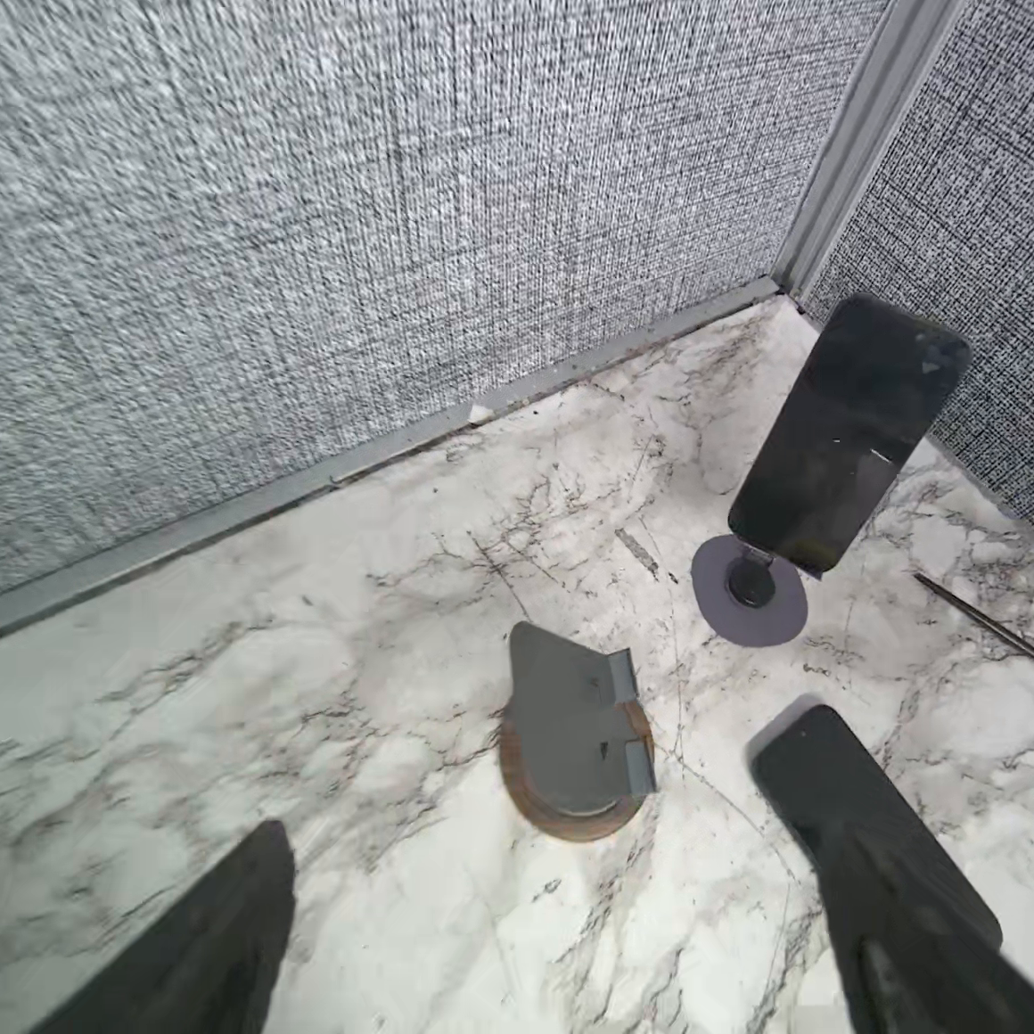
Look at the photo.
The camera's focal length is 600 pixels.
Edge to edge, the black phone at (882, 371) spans 7.0 cm.
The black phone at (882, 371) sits 31.6 cm from the camera.
